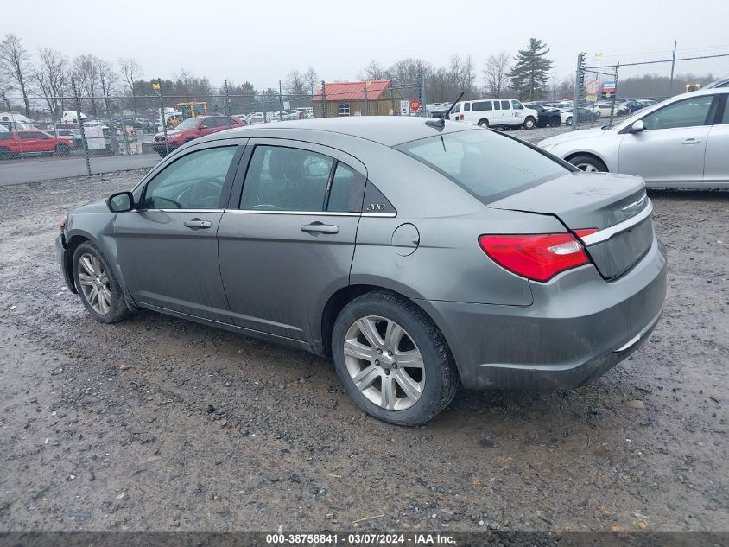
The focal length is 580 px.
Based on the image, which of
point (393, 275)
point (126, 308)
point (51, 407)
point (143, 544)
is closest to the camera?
point (143, 544)

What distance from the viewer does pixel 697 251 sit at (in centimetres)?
608

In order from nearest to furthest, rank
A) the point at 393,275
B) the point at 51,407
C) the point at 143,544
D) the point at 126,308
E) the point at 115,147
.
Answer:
the point at 143,544, the point at 393,275, the point at 51,407, the point at 126,308, the point at 115,147

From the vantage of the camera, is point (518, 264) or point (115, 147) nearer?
point (518, 264)

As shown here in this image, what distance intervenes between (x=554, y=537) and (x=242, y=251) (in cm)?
227

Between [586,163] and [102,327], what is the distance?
6.88 m

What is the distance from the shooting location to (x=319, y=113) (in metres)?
25.1

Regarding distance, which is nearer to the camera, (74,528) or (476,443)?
(74,528)

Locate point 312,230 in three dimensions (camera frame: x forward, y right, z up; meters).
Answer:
(3.18, -0.29, 0.24)

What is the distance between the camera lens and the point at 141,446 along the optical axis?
3075 millimetres

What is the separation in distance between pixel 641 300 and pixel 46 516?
2951 mm

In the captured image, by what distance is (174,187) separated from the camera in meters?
4.11

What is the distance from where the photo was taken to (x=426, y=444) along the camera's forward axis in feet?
9.75

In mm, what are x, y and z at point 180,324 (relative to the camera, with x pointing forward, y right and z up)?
(4833, -1537, -427)

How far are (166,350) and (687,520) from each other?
3.45 meters

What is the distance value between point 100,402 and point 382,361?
1825 millimetres

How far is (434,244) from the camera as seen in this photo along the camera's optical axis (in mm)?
2760

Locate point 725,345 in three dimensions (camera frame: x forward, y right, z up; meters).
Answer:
(3.88, 2.43, -0.48)

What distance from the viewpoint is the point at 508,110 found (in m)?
34.6

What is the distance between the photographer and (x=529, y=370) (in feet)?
8.68

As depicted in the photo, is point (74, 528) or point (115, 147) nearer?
point (74, 528)

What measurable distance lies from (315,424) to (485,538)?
3.92 feet

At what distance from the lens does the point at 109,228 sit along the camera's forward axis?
443 cm
